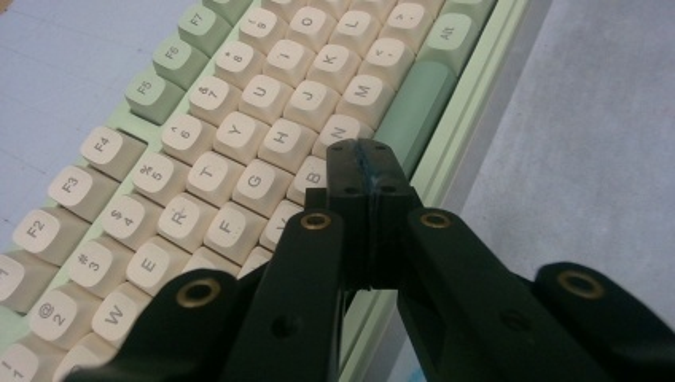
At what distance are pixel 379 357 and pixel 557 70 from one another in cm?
13.9

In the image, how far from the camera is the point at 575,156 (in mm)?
131

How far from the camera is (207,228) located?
4.88 inches

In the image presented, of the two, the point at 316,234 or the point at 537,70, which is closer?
the point at 316,234

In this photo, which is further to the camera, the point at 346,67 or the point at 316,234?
the point at 346,67

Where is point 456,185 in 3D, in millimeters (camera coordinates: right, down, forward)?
(46, -3, 136)

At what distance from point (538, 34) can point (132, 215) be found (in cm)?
18.7

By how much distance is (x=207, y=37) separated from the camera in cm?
15.0

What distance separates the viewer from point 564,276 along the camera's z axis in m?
0.062

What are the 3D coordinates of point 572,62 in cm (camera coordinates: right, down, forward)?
(10.0, -5.6, 14.6)

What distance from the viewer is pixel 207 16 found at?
0.151 m

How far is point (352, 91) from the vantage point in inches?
5.08

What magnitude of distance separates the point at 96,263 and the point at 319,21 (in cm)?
12.6

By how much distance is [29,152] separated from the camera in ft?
0.653

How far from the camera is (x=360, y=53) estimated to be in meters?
0.140

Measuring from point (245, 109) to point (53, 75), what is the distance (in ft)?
0.578

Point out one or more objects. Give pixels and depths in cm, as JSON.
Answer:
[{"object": "green space bar", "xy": [409, 109], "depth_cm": 12.4}]

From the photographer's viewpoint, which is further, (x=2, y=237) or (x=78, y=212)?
(x=2, y=237)
